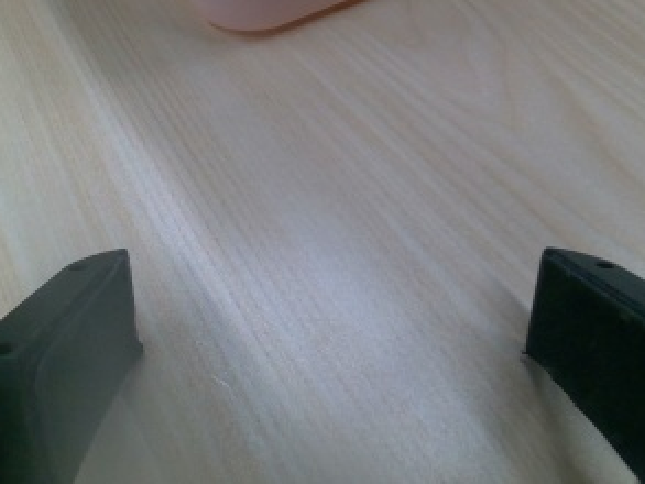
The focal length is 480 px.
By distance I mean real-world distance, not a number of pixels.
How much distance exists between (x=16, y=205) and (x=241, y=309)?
8.3 cm

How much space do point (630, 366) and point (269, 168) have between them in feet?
0.370

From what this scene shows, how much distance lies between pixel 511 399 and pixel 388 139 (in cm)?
8.9

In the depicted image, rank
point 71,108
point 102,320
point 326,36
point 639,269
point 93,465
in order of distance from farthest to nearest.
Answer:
point 326,36 > point 71,108 > point 639,269 > point 93,465 > point 102,320

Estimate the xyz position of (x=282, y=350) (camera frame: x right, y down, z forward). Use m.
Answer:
(-0.011, 0.029, 0.128)

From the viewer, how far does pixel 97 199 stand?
0.149 m

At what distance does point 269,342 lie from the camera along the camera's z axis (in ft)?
0.424

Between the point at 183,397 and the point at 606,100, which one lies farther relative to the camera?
the point at 606,100

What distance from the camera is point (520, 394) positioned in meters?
0.125

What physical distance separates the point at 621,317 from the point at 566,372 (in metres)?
0.019

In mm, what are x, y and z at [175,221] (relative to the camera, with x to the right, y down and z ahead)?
(-46, -6, 146)

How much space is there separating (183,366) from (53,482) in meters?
0.060

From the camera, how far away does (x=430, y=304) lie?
0.136 meters

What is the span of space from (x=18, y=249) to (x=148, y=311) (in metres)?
0.048

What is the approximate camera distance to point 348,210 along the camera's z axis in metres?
0.150

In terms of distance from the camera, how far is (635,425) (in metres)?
0.076

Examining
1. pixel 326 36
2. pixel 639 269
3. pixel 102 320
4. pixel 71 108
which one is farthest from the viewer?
pixel 326 36

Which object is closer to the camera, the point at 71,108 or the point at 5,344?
the point at 5,344

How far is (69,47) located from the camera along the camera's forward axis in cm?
18.4

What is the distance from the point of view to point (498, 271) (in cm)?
14.2

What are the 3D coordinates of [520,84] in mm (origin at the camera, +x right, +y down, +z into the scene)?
(71, -57, 178)

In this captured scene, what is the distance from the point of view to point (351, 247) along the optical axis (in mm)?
144

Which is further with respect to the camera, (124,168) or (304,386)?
(124,168)
